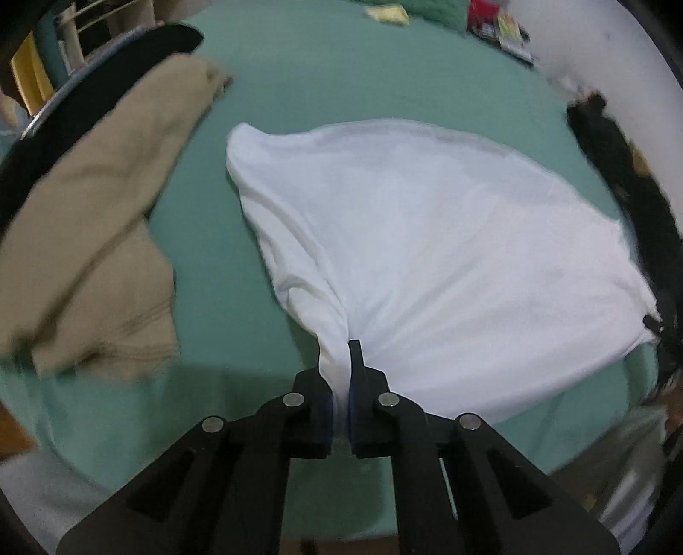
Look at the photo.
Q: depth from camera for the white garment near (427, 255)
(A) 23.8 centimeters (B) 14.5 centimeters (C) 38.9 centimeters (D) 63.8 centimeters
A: B
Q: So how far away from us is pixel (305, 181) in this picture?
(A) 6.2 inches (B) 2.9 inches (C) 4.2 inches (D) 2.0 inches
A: A
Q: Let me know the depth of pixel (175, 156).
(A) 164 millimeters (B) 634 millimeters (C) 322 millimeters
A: A
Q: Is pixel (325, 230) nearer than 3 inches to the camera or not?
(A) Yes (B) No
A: B
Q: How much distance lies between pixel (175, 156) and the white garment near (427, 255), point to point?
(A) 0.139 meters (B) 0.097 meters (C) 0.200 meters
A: C
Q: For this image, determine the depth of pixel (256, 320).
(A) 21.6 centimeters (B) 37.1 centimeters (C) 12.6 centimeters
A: C
